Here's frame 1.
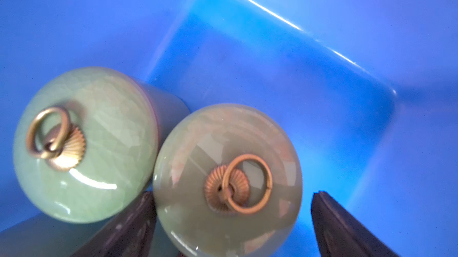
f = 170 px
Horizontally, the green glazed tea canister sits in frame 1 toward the left.
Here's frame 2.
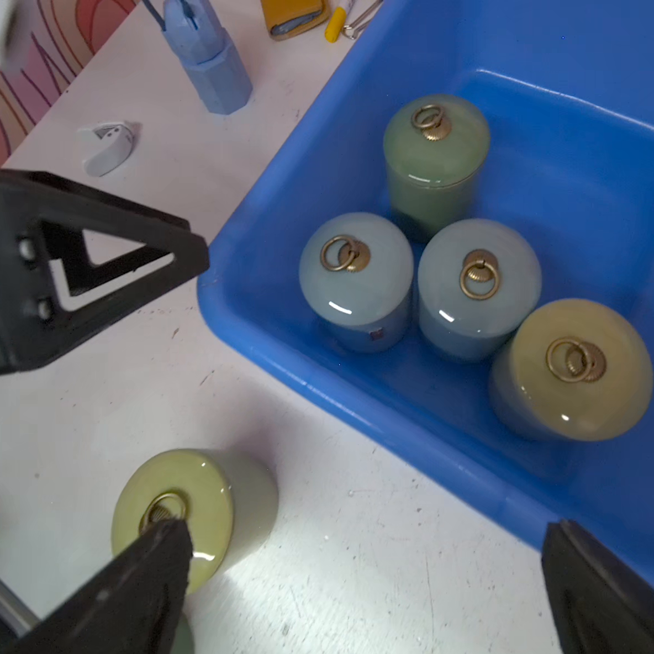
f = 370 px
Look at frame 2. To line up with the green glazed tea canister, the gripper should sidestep right.
